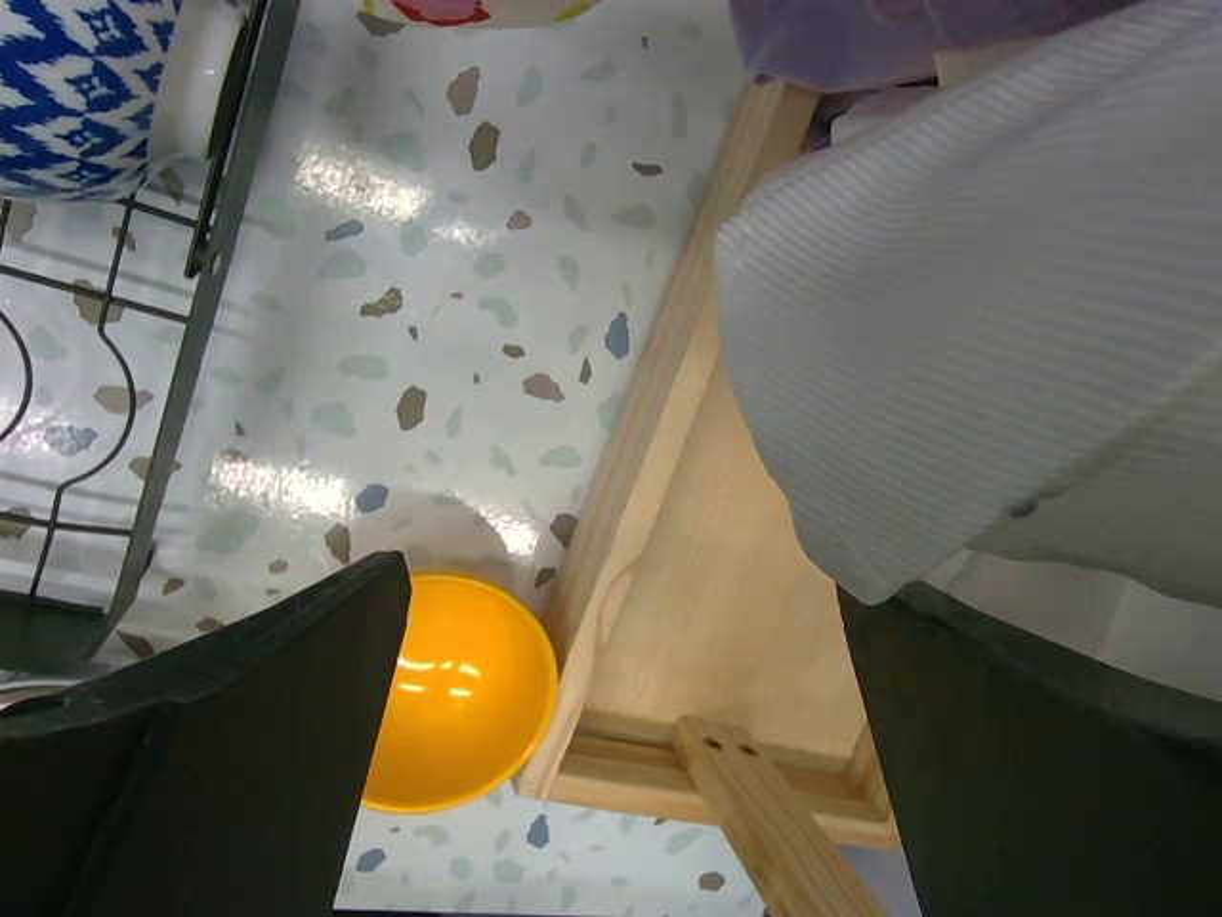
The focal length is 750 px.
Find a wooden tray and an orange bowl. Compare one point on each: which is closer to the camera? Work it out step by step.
Wooden tray: at (690, 610), depth ≈ 40.5 cm
Orange bowl: at (472, 688), depth ≈ 35.3 cm
Depths: 35.3 < 40.5
Closer to the camera: orange bowl
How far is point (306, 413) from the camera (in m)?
0.329
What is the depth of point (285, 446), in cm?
32.9
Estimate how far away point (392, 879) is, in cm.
39.6
